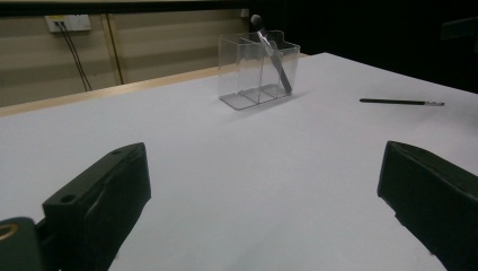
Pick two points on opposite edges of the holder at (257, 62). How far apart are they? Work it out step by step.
Real size: about 13.1 cm
Edges: (219, 70), (295, 70)
Size in the image = 295 - 219 = 76 px
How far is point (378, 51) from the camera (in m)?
1.00
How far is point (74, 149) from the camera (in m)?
0.28
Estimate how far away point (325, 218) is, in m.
0.22
